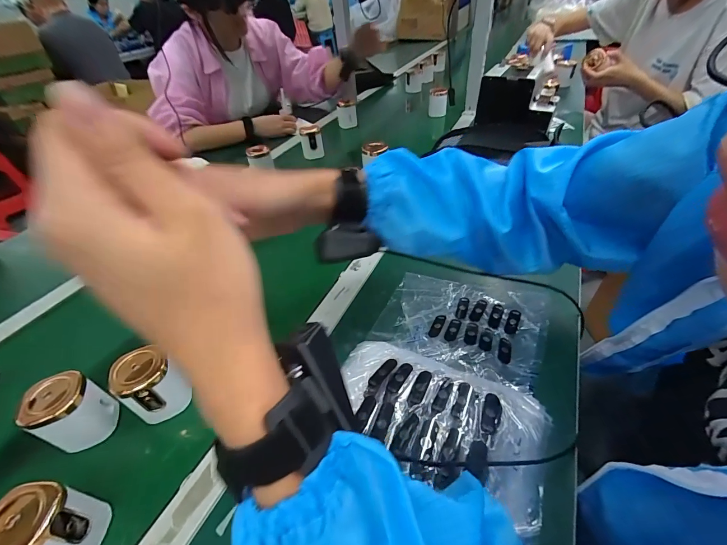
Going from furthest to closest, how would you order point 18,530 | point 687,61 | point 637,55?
point 637,55
point 687,61
point 18,530

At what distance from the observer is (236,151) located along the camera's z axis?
3.289ft

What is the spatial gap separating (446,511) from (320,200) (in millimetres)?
254

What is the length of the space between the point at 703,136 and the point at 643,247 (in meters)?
0.101

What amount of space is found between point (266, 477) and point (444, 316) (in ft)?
1.100

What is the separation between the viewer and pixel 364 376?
14.07 inches

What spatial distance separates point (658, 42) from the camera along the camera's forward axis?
3.086 feet

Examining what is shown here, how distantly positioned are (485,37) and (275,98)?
29.27 inches

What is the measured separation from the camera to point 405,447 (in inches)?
11.55

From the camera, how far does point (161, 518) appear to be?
0.300 m

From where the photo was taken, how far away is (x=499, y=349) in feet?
1.277

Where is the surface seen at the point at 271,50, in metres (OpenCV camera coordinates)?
(-0.297, -0.723, 1.056)

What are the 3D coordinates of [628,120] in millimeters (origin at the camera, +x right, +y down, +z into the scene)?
(876, -505, 1077)

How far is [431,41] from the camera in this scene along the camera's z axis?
204.5 cm

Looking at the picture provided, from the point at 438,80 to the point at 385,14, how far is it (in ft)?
2.135

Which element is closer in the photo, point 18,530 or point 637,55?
point 18,530

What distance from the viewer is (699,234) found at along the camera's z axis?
0.808ft

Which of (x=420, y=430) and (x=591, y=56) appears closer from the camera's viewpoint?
(x=420, y=430)

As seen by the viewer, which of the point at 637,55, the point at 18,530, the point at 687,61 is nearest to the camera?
the point at 18,530

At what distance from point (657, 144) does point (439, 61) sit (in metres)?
1.446

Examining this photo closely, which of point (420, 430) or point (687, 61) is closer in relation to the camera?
point (420, 430)

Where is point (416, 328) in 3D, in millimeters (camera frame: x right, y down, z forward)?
(71, 75, 435)

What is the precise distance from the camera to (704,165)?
0.780ft
